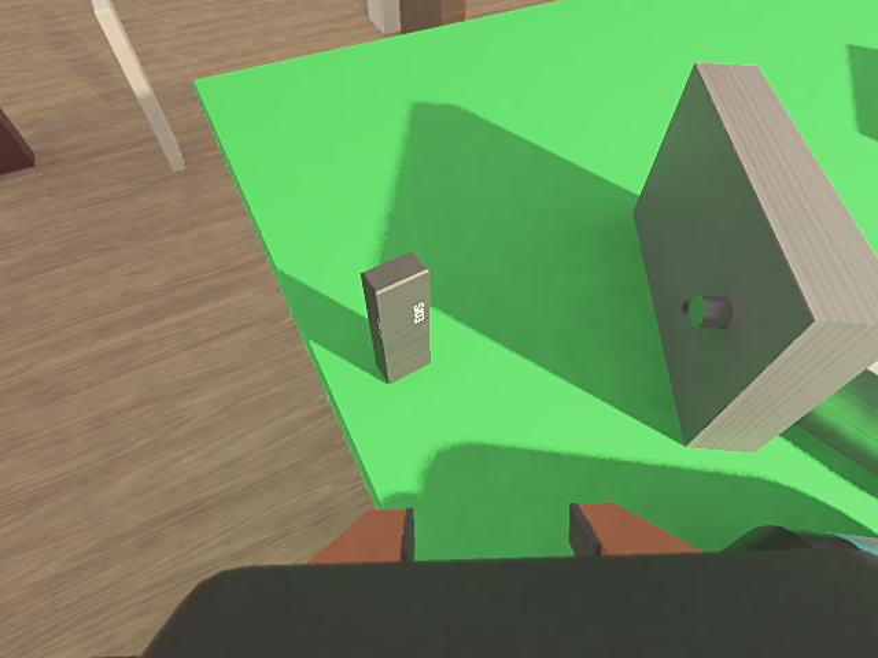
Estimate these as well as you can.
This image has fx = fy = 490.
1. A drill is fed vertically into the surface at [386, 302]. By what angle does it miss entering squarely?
90°
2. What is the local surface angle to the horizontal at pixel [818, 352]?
90°
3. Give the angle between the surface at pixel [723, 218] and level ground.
90°
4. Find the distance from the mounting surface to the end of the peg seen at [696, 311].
0.01 metres
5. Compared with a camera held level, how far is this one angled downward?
53°
